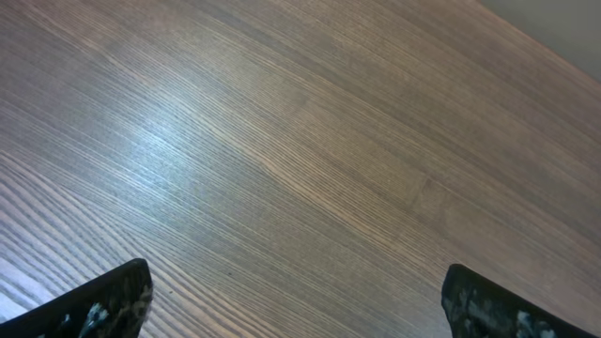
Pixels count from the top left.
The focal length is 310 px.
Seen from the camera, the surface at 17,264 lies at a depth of 26.2 cm.
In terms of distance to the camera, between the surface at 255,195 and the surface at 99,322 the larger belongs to the surface at 255,195.
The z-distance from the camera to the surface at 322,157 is 33.6 cm.
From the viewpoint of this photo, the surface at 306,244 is 30.9 cm away.
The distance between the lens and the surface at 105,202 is 28.6 cm.
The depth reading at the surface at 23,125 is 29.1 cm.
